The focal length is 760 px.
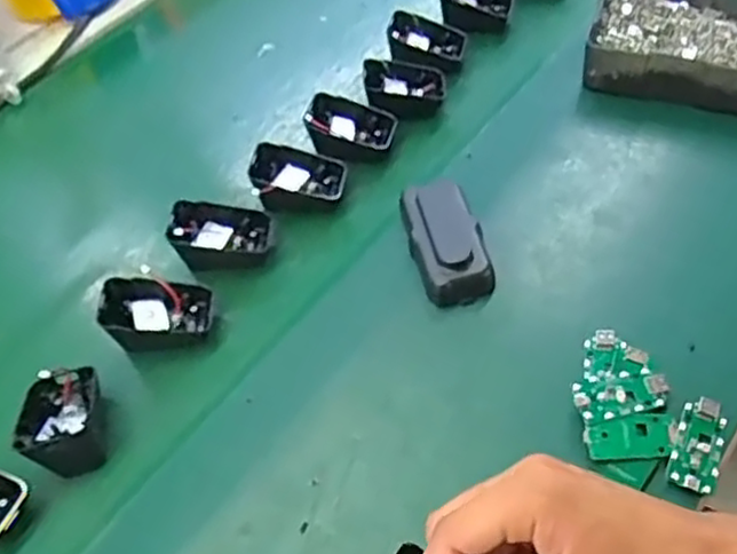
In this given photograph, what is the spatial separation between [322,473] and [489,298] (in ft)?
0.560

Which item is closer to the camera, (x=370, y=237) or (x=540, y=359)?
(x=540, y=359)

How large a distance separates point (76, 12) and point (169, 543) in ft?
1.917

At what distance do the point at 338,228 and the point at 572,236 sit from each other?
18.3 centimetres

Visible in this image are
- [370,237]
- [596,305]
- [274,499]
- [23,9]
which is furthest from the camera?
[23,9]

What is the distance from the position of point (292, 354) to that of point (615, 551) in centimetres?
31.4

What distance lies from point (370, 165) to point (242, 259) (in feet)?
0.425

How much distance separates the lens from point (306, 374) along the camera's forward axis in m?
0.526

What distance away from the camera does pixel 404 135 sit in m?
0.667

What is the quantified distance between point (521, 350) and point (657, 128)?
10.42 inches

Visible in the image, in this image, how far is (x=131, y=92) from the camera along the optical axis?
933mm

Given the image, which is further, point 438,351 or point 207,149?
point 207,149

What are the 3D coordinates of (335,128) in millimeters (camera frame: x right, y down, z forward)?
(-20, -121, 670)

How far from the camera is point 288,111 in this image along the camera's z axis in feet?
2.378

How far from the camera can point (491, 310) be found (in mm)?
540

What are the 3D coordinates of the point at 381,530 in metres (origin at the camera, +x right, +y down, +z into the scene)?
(0.010, 0.153, 0.449)

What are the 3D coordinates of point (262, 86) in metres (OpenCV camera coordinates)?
(-0.119, -0.234, 1.028)

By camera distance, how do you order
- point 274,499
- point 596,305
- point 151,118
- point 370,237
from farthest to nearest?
point 151,118
point 370,237
point 596,305
point 274,499

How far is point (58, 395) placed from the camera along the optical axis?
541 mm

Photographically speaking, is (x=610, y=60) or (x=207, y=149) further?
(x=207, y=149)

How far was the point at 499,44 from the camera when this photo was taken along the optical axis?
0.747 m

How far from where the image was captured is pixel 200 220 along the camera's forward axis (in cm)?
61.0

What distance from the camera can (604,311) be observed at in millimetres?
521
